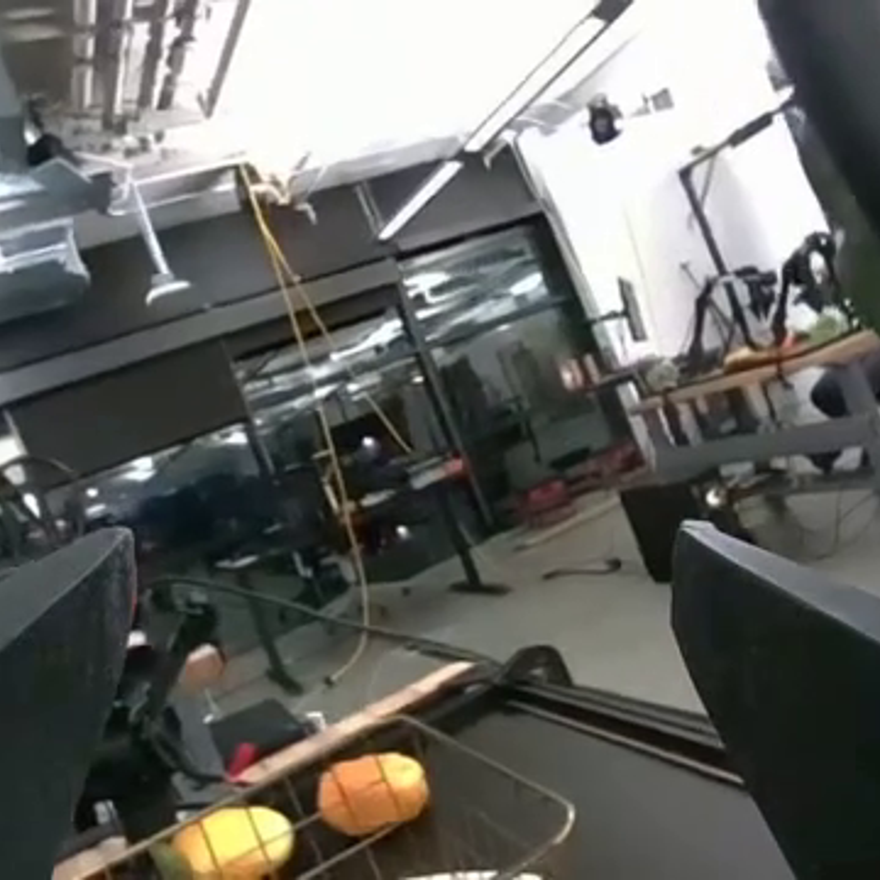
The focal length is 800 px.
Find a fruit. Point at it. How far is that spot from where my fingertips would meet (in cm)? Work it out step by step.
Where the fingertips would meet: pixel (420, 569), depth ≈ 10.9 cm
Fruit: pixel (372, 793), depth ≈ 62.5 cm
Forward = object depth − fingertip depth = 62.5 − 10.9 = 51.6 cm
Right of the fingertips ≈ 1.3 cm
Down from the fingertips ≈ 26.5 cm
Total distance = √(forward² + right² + down²) = √(51.6² + 1.3² + 26.5²) = 58.0 cm
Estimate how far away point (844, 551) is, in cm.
316.4
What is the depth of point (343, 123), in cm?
436.9
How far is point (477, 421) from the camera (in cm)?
520.4
